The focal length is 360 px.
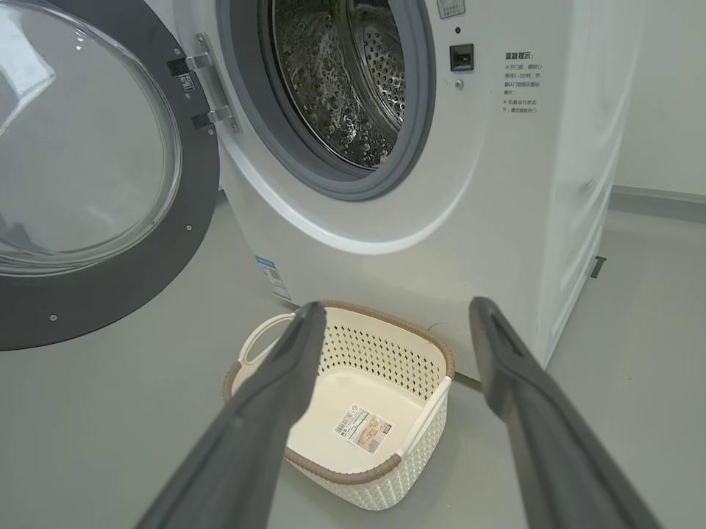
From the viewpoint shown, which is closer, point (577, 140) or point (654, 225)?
point (577, 140)

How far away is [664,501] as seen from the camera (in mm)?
357

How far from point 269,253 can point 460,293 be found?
0.42 meters

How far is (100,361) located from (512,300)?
84.0cm

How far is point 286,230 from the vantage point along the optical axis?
632mm

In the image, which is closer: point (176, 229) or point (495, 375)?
point (495, 375)

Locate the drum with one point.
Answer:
(348, 81)

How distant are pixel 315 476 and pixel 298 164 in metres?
0.40

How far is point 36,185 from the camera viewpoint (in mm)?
443

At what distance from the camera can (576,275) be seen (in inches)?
20.32

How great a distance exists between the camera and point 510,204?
0.33 meters

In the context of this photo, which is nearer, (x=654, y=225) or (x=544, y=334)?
(x=544, y=334)

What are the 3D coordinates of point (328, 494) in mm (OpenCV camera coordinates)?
(-31, 299, 472)

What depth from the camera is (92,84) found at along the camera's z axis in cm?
44.6

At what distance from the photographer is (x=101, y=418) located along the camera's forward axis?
26.73 inches

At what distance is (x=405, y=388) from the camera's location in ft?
1.81

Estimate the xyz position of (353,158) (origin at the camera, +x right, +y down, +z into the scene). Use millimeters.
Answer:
(2, -157, 537)

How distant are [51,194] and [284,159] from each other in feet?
0.91
